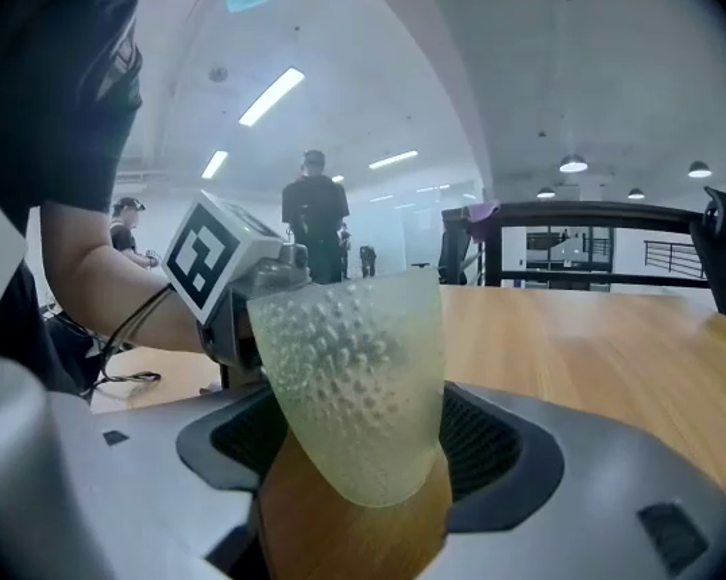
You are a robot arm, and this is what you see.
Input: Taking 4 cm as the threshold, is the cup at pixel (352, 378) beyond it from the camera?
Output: Yes
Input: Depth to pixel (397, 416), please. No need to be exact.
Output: 6 cm
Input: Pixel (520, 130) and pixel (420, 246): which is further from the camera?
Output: Pixel (420, 246)
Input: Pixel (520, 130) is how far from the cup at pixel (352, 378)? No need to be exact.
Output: 502 cm
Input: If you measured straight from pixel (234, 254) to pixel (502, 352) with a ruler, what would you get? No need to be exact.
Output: 30 cm
